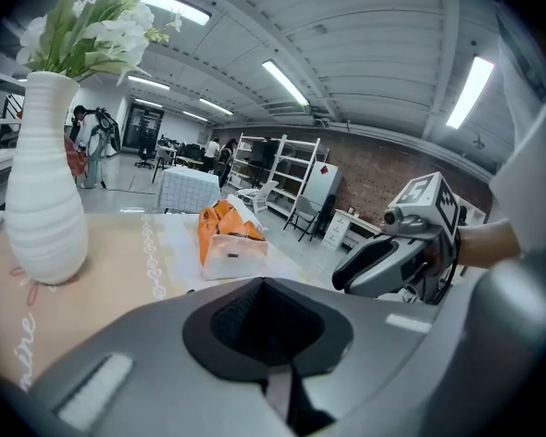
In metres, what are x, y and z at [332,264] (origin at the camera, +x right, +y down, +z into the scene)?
(0.963, 0.742, 2.138)

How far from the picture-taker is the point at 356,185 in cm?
279.1

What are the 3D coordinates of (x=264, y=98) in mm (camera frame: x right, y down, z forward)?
(-179, -3118, 2913)

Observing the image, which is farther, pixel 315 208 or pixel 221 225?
pixel 315 208

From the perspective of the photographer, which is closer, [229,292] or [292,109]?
[229,292]

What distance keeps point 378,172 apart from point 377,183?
9.35 inches

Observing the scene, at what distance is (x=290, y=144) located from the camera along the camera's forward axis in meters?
3.31

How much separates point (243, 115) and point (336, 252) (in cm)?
501.3

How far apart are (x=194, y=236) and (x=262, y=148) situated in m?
3.84

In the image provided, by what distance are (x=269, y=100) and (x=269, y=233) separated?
337.9 cm

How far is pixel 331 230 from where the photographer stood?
8.927 feet

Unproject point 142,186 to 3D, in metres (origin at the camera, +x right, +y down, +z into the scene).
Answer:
(-2.543, -0.596, 2.025)

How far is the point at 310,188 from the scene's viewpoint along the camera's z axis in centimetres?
287.2

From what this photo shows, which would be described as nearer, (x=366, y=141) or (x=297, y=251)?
(x=297, y=251)

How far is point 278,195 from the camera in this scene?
380.4 centimetres

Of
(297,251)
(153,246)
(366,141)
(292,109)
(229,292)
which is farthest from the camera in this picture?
(292,109)

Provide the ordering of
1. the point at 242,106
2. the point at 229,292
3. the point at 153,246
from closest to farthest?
the point at 229,292 < the point at 153,246 < the point at 242,106

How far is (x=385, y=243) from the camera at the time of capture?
16.3cm

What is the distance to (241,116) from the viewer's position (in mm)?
4083

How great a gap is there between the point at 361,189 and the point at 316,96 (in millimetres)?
2128

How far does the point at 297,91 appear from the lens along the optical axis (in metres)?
1.87

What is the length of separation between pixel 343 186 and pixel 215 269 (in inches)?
131.64

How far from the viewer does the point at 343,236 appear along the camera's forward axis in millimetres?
2628
